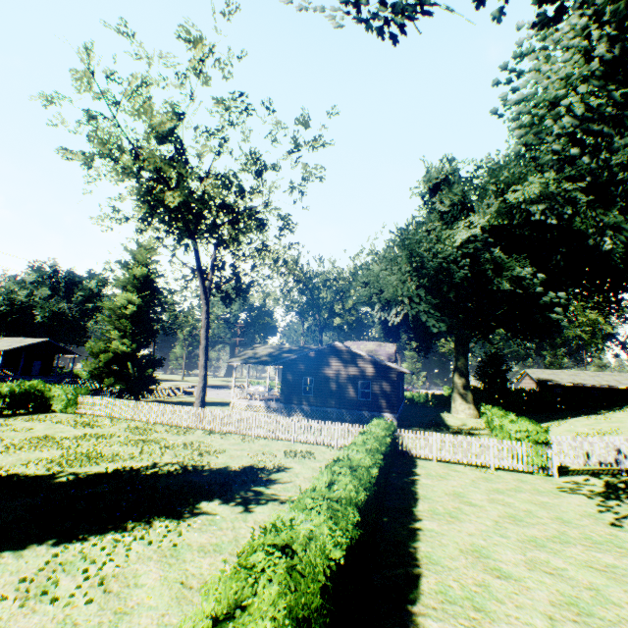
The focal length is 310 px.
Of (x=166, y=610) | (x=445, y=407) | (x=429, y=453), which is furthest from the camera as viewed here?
(x=445, y=407)

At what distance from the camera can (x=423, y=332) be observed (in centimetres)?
3328

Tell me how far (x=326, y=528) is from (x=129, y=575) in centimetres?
434

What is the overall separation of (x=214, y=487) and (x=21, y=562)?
501cm

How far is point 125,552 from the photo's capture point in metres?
6.73

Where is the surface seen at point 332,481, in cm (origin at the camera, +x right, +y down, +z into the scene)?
(40, 365, 685)

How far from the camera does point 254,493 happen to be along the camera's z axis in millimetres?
10367

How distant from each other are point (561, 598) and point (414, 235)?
23.2m

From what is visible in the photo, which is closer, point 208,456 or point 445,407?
point 208,456

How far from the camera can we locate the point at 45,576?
5.88 m

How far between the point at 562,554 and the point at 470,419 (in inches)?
943

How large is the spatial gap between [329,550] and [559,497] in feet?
39.7

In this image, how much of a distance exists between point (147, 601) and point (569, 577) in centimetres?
851

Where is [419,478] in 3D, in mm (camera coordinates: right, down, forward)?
(4323, 6735, 12867)

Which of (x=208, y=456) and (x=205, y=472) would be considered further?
(x=208, y=456)

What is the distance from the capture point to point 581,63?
33.5 ft

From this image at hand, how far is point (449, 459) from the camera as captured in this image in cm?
1614

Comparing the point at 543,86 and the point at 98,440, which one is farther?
the point at 98,440

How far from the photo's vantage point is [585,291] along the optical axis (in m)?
33.2

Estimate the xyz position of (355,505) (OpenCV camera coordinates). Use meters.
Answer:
(0.78, 3.60, 5.89)

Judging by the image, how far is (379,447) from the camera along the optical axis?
10516 millimetres

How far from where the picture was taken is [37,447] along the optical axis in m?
13.8

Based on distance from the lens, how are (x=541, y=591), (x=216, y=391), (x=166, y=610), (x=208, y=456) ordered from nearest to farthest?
(x=166, y=610), (x=541, y=591), (x=208, y=456), (x=216, y=391)
